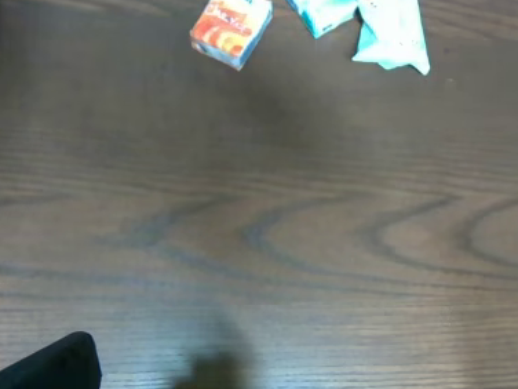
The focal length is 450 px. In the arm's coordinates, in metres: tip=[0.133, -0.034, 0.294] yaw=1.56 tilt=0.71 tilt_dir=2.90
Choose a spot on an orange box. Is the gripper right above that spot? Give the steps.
Orange box: at (239, 13)
Spot straight below the gripper: (240, 321)
Error right in the picture ≈ -0.015 m
Error up in the picture ≈ 0.281 m
Picture right, in the arm's axes = (cos(yaw), sin(yaw)) = (cos(1.56), sin(1.56)) = (0.011, 1.000)
Picture up, in the arm's axes = (-sin(yaw), cos(yaw)) = (-1.000, 0.011)
Move = error right × picture right + error up × picture up = -0.015 × (0.011, 1.000) + 0.281 × (-1.000, 0.011) = (-0.281, -0.012) m
New position = tip + move = (0.133, -0.034) + (-0.281, -0.012) = (-0.148, -0.046) m
Length of the move = √((-0.281)² + (-0.012)²) = 0.281 m
Lined up (within 0.02 m)? 0.281 ≥ 0.02, so no
